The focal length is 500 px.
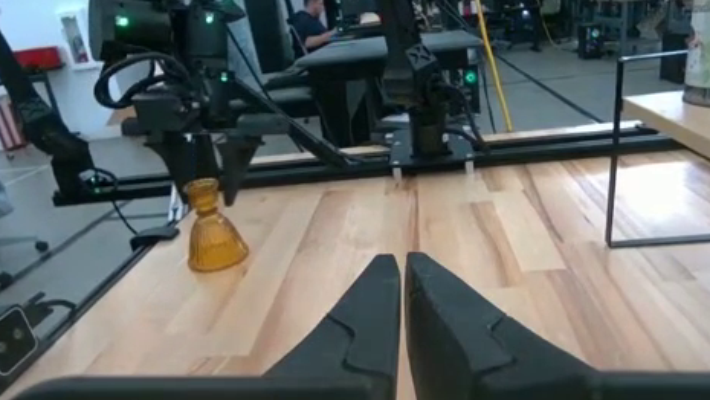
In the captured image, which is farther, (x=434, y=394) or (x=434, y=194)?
(x=434, y=194)

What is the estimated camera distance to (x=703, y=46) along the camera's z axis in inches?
14.11

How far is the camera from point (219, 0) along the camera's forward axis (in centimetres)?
51.5

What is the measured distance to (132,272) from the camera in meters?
0.570

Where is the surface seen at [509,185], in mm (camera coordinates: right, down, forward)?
(208, -20, 667)

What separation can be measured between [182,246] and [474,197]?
1.236ft

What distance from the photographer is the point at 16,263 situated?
8.916 ft

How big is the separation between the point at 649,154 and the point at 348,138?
0.732m

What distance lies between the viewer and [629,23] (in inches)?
182.96

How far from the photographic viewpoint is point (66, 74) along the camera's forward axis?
4932 mm

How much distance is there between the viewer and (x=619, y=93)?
431 mm

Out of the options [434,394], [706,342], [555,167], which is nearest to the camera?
[434,394]

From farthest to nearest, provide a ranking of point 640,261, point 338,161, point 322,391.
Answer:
point 338,161, point 640,261, point 322,391

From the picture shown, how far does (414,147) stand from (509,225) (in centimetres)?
25.1

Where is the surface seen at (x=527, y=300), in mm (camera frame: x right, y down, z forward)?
(146, 84, 418)

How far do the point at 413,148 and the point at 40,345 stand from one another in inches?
21.26

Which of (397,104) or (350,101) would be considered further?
(350,101)

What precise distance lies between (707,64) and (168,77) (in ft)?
1.533

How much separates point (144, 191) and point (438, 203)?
0.496 meters

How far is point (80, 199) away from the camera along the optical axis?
0.835 m

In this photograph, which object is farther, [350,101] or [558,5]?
[558,5]

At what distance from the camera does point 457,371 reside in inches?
2.64

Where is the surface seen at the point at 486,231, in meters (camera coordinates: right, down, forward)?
(0.146, 0.034, 0.549)
